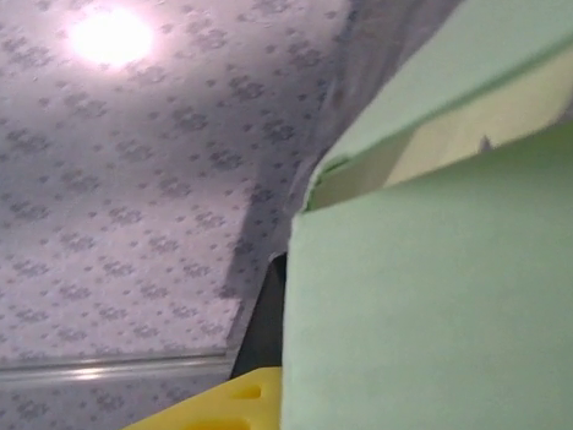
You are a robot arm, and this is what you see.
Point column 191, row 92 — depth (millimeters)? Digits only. 611
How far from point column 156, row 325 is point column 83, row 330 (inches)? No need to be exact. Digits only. 5
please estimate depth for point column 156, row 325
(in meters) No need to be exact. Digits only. 0.91
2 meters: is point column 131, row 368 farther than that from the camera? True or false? False.
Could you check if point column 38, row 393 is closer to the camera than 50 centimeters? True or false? False.
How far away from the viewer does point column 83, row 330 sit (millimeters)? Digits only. 859
